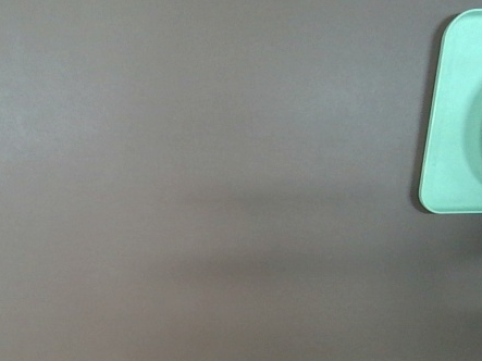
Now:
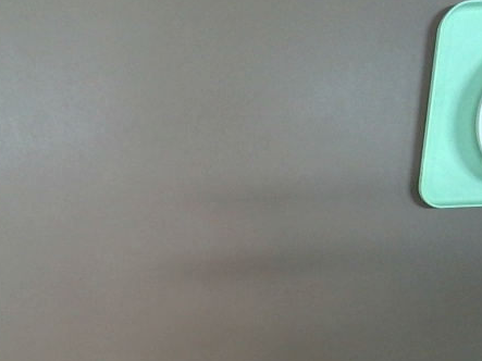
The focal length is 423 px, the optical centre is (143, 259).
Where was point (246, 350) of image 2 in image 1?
[244, 350]
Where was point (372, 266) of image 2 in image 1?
[371, 270]
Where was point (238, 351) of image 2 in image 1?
[237, 351]
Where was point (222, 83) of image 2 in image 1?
[229, 83]
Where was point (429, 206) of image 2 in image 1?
[429, 211]
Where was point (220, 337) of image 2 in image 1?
[219, 337]
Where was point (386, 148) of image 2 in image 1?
[389, 153]
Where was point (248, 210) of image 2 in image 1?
[251, 211]
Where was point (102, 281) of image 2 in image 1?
[103, 278]
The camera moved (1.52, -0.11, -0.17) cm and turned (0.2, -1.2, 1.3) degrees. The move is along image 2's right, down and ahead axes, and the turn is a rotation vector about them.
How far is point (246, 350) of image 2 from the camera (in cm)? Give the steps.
Same point in image 1: (244, 350)
Lens distortion: small
With the camera's turn undone = (244, 350) rotated by (-0.2, 1.2, -1.3) degrees = (256, 350)
Disparity in x = 256 − 246 = 10 px
Pixels from centre = 256 − 143 = 113 px
Depth = (focal length × move right − pixels from centre × move ahead) ÷ disparity = (423 × 1.52 − 113 × (-0.17)) ÷ 10 = (642.96 − (-19.21)) ÷ 10 = 662.17 ÷ 10 = 66.2 cm
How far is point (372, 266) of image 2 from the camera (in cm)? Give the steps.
Same point in image 1: (371, 270)
Lens distortion: small
With the camera's turn undone = (371, 270) rotated by (-0.2, 1.2, -1.3) degrees = (383, 266)
Disparity in x = 383 − 372 = 11 px
Pixels from centre = 383 − 143 = 240 px
Depth = (focal length × move right − pixels from centre × move ahead) ÷ disparity = (423 × 1.52 − 240 × (-0.17)) ÷ 11 = (642.96 − (-40.8)) ÷ 11 = 683.76 ÷ 11 = 62.2 cm
